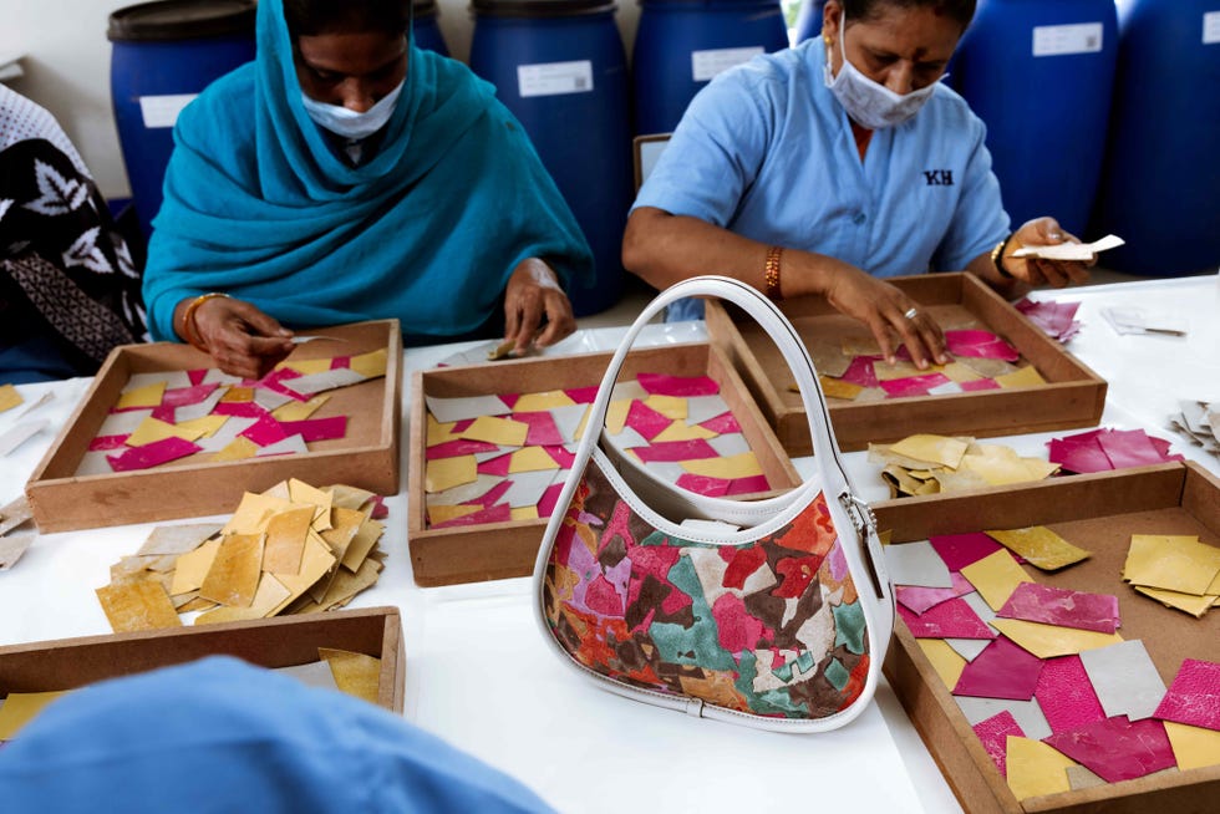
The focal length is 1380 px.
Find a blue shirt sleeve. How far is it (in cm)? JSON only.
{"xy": [712, 152], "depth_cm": 177.4}
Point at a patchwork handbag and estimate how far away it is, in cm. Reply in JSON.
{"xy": [716, 571], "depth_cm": 100.8}
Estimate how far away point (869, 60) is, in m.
1.69
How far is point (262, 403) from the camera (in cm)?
149.3
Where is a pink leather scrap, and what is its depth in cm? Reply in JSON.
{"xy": [1117, 747], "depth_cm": 102.3}
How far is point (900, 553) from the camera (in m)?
1.20
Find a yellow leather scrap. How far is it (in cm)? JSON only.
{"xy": [1052, 637], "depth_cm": 111.7}
